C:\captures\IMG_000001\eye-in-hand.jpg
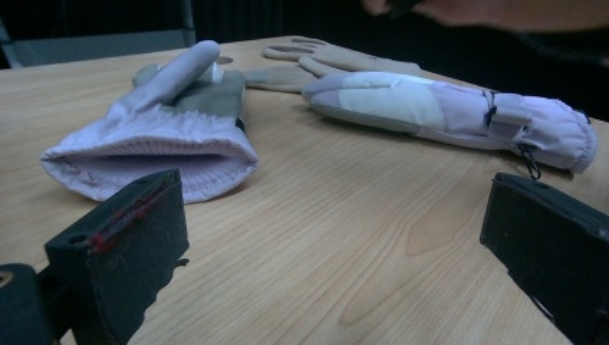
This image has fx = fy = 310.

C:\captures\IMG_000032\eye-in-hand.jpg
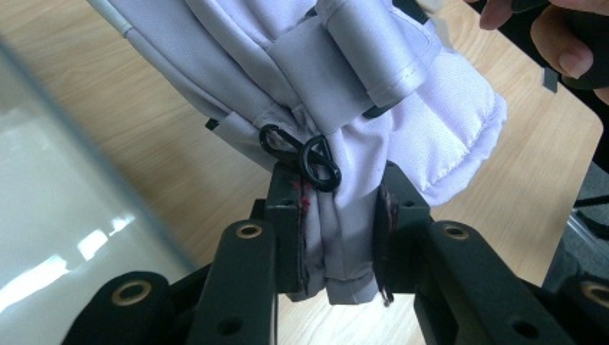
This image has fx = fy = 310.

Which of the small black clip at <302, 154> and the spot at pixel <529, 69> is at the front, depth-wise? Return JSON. {"value": "small black clip at <302, 154>"}
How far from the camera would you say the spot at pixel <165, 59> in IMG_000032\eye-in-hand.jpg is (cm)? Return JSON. {"value_cm": 9.4}
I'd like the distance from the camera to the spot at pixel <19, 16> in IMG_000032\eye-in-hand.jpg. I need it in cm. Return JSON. {"value_cm": 25.8}
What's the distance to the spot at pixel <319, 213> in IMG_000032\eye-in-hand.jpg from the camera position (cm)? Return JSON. {"value_cm": 9.3}
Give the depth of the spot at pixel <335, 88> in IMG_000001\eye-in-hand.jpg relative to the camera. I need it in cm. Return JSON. {"value_cm": 29.2}
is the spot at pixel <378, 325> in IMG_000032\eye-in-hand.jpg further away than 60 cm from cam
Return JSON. {"value": false}
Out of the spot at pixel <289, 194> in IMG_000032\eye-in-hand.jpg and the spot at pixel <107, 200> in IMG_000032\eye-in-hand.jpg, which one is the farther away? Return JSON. {"value": "spot at pixel <107, 200> in IMG_000032\\eye-in-hand.jpg"}
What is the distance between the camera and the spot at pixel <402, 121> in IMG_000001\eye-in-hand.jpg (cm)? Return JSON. {"value_cm": 27.5}
